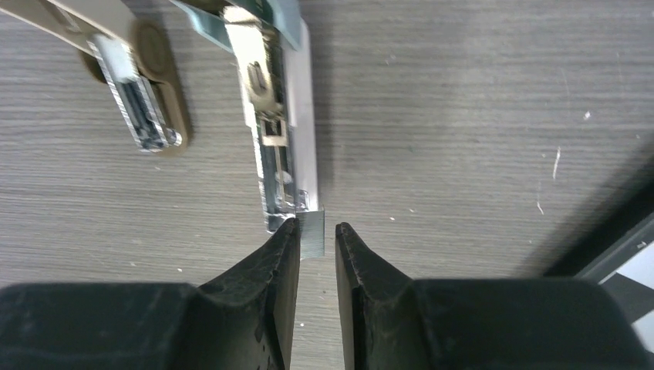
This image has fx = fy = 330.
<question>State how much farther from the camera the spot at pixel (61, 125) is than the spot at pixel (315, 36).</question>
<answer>approximately 3.6 centimeters</answer>
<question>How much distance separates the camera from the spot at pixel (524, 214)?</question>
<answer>approximately 18.0 centimeters</answer>
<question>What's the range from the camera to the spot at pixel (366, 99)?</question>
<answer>approximately 15.9 centimeters</answer>
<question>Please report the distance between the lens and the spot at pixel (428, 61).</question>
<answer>approximately 14.8 centimeters</answer>
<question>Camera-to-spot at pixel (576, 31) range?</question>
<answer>approximately 13.6 centimeters</answer>
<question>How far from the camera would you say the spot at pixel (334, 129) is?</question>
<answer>approximately 16.8 centimeters</answer>
